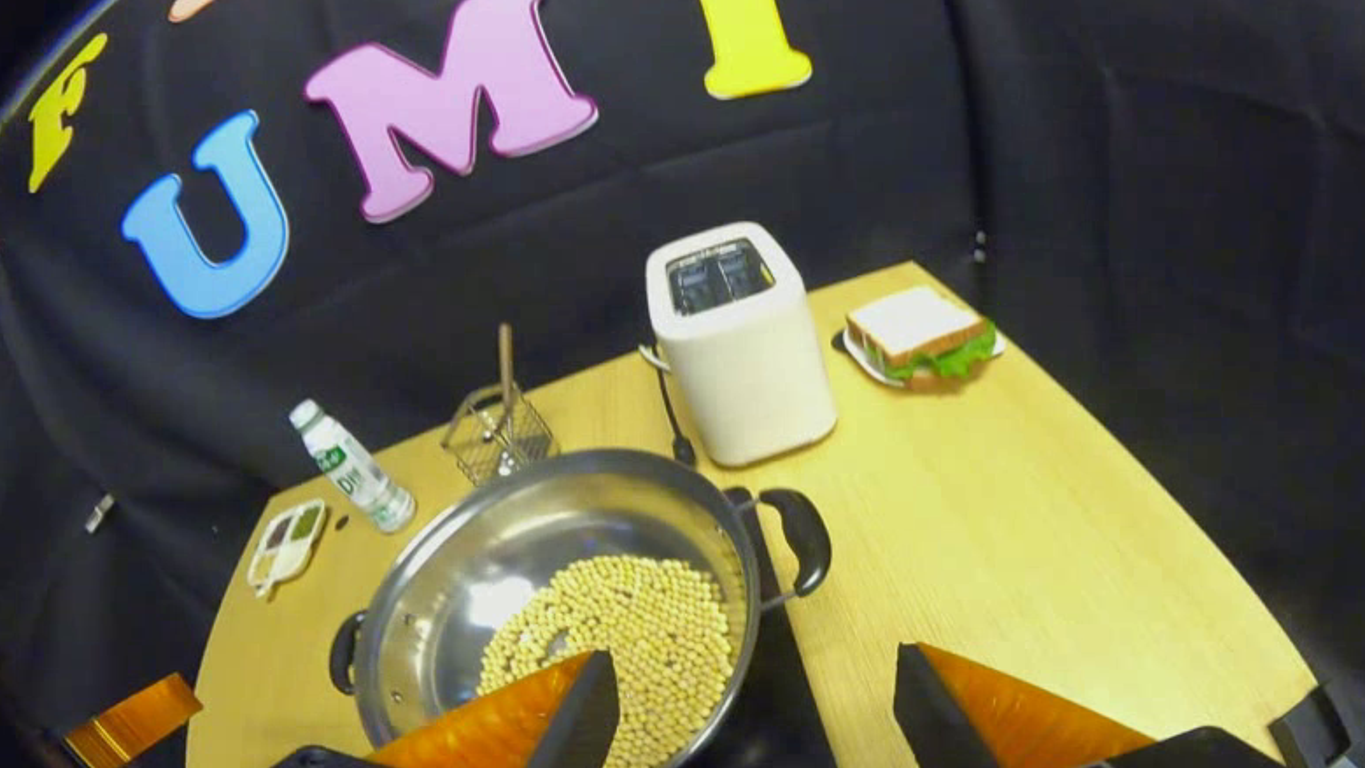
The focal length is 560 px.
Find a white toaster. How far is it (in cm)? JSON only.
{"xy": [740, 351], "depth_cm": 42.5}
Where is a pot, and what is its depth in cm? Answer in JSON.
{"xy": [500, 561], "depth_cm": 38.4}
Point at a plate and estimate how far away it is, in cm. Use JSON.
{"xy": [854, 349], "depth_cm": 58.4}
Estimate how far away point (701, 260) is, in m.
0.531
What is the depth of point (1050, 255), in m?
0.830
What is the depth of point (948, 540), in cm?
38.1
